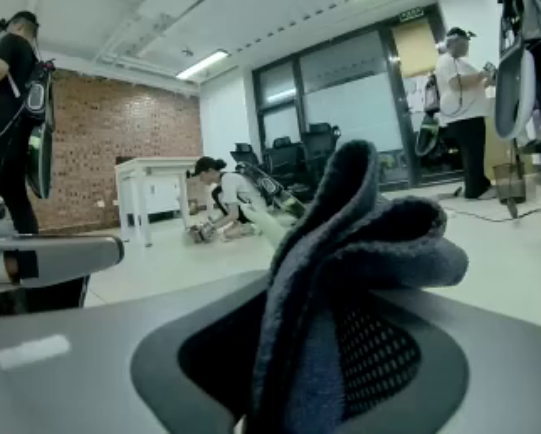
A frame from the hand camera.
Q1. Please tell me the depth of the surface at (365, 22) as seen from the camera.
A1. 10 feet

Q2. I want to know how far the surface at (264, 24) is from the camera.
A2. 11 feet

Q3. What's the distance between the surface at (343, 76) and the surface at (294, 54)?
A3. 4 feet

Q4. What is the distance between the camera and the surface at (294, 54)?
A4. 13 feet

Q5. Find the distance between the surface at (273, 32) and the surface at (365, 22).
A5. 5 feet

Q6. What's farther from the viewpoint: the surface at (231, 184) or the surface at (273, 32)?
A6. the surface at (273, 32)

